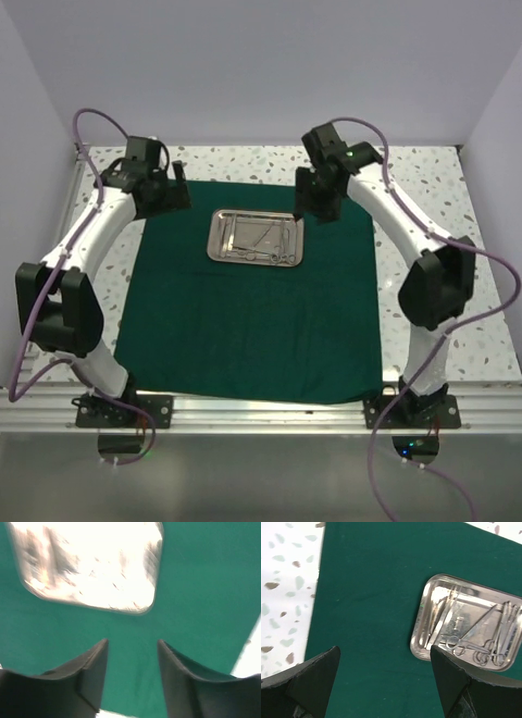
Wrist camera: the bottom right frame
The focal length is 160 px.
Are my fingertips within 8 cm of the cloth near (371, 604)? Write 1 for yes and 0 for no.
0
